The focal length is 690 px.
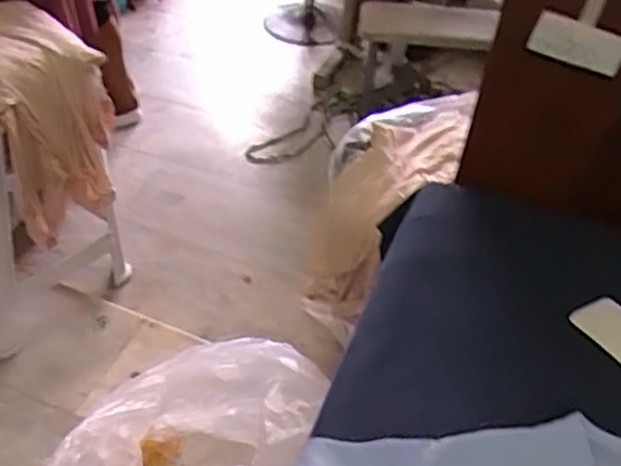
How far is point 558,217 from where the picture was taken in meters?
0.63

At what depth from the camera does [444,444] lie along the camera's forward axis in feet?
1.58

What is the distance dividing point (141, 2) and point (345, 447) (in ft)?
8.31

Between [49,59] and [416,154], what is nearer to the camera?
[416,154]

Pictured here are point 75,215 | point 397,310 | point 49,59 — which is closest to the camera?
point 397,310

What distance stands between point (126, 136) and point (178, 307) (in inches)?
30.83

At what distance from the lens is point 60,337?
5.266 ft

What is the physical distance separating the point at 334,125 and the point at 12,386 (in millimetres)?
1316

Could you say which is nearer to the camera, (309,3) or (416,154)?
(416,154)

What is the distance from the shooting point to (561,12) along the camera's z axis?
0.61 metres

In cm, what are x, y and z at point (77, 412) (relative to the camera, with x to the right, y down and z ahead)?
(-48.5, 37.4, 140.1)

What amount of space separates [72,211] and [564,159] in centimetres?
157.9

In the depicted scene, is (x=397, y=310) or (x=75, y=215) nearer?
(x=397, y=310)

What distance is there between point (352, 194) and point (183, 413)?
1.791 ft

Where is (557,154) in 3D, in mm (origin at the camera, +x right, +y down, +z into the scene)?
(224, -72, 652)

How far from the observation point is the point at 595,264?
61.0 cm

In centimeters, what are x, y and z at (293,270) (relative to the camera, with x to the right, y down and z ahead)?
(-4.5, 9.4, 174.5)

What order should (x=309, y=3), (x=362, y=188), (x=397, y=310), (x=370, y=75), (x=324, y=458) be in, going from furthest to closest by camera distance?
(x=309, y=3) → (x=370, y=75) → (x=362, y=188) → (x=397, y=310) → (x=324, y=458)

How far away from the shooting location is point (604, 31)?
0.61 meters

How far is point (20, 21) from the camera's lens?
1330 millimetres

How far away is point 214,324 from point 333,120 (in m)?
0.93

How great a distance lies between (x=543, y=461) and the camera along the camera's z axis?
482 mm

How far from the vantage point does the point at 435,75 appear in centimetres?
240.6
